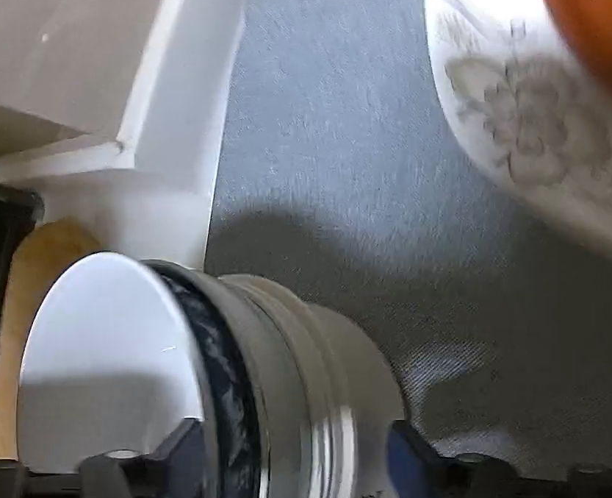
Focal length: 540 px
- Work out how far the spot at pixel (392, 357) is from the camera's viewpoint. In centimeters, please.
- 19.2 centimeters
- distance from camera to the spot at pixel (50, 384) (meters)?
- 0.183 meters
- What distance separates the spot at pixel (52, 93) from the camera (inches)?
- 9.6 inches
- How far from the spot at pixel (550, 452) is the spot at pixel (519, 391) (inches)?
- 0.9 inches
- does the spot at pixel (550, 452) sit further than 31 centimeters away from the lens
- no
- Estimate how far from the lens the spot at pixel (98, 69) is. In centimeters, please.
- 26.0 centimeters
